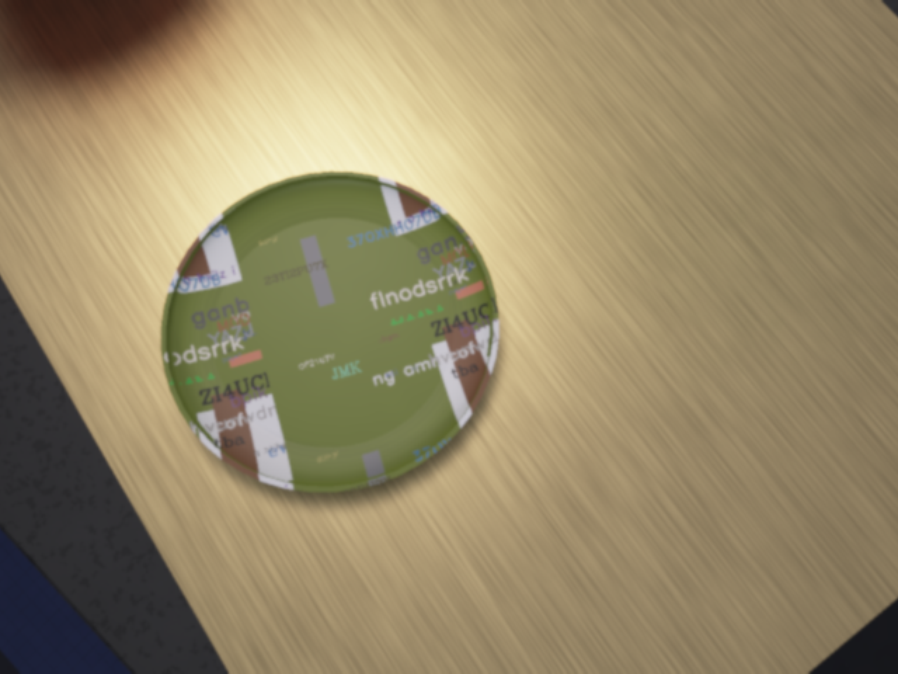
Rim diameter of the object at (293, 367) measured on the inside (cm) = 14.3
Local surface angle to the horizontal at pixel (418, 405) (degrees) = 3
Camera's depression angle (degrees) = 73
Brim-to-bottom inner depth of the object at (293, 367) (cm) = 0.9
